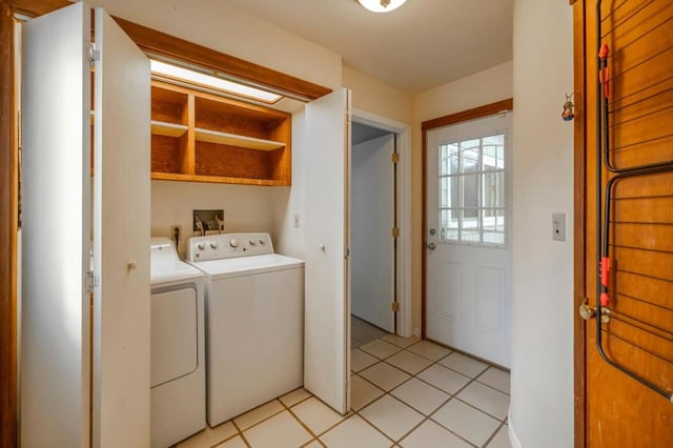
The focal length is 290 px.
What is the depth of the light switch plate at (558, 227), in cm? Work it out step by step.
Edge pixels: (558, 212), (558, 241)
Actual size ≈ 12.3 cm
Size in pixels = 241 - 212 = 29 px
Distance = focal length × actual size / size in pixels = 290 × 12.3 / 29 = 123.0 cm
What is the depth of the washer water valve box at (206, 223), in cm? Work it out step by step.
Edge pixels: (192, 221), (224, 221)
Actual size ≈ 25.5 cm
Size in pixels = 224 - 192 = 32 px
Distance = focal length × actual size / size in pixels = 290 × 25.5 / 32 = 231.1 cm
